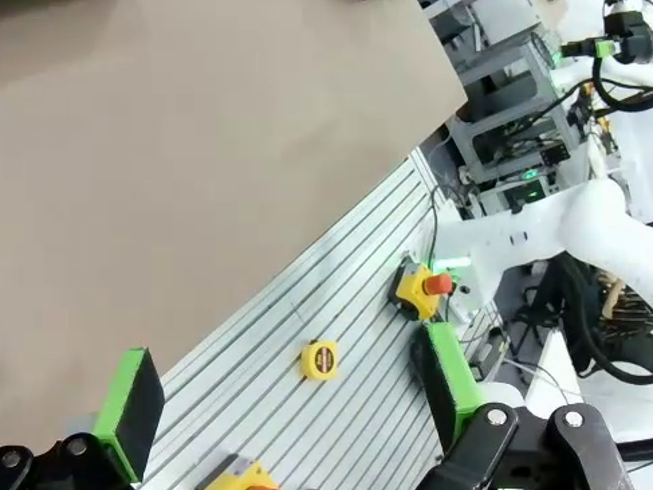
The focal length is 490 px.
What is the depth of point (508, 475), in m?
0.094
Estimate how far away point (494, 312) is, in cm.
109.5
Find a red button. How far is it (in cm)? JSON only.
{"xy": [443, 283], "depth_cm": 81.5}
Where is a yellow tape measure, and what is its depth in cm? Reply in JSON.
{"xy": [319, 359], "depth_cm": 70.3}
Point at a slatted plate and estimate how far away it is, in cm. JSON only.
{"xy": [294, 322], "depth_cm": 71.2}
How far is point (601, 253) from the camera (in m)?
0.694
